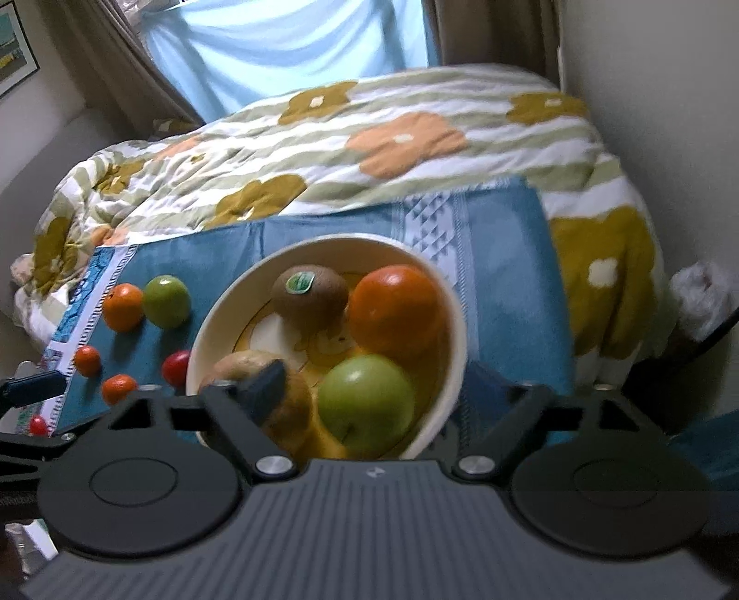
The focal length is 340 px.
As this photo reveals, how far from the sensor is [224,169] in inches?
36.70

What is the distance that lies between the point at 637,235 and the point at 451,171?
0.38 m

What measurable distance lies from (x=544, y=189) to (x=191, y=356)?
59.3 centimetres

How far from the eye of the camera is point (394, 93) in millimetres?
931

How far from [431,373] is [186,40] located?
179.0 centimetres

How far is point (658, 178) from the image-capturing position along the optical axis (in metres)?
0.59

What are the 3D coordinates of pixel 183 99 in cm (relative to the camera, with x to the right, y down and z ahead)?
(-95.9, -93.2, 136.8)

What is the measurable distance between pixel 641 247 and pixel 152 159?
60.58 inches

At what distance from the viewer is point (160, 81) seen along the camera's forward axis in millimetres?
1232

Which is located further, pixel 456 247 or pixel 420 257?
pixel 456 247

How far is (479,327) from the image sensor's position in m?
0.23

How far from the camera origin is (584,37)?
0.71 meters

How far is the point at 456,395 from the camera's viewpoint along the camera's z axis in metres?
0.18

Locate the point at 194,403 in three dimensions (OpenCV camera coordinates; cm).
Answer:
(-4.8, 3.3, 8.0)

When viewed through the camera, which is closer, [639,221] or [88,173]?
[639,221]

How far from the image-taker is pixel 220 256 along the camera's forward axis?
35.4 cm

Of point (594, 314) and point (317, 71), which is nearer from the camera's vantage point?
point (594, 314)

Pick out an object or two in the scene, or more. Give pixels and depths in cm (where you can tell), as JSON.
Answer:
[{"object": "green apple", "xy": [365, 404], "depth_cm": 16.2}, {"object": "kiwi", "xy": [310, 296], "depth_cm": 23.4}, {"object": "brown apple", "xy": [252, 367]}, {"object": "cream bowl", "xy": [324, 245], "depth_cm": 27.7}]
